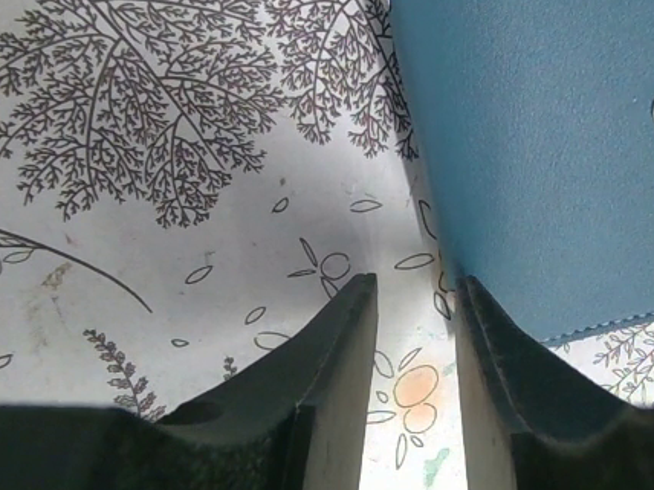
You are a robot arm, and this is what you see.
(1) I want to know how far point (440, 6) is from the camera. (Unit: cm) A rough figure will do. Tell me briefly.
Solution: Point (440, 6) has a depth from the camera of 12 centimetres.
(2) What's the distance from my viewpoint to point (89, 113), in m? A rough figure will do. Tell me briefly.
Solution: Point (89, 113) has a depth from the camera of 0.12 metres.
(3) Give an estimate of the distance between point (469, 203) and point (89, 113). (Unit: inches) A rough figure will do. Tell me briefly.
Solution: The real-world distance between point (469, 203) and point (89, 113) is approximately 3 inches.
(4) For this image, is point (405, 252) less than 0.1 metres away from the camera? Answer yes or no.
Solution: No.
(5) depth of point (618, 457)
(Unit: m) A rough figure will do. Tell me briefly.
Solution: In this image, the depth of point (618, 457) is roughly 0.04 metres.
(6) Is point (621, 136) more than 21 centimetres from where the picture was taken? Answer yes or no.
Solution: No.
